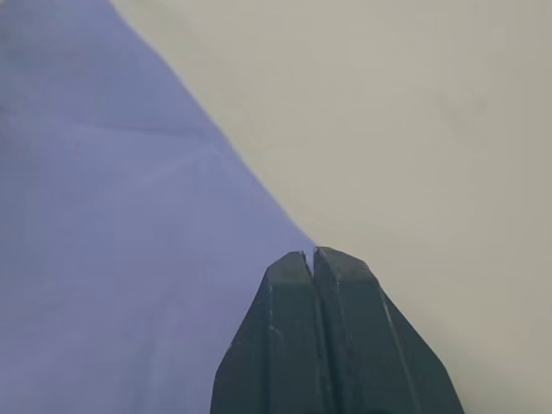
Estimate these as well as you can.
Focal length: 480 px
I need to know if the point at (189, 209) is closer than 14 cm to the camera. Yes.
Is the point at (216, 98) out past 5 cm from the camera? Yes.
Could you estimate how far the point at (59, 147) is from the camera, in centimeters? 12.1 cm.
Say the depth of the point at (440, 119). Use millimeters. 128 mm.
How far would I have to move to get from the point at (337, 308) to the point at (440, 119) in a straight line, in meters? 0.078 m.
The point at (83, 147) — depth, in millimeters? 120 mm.
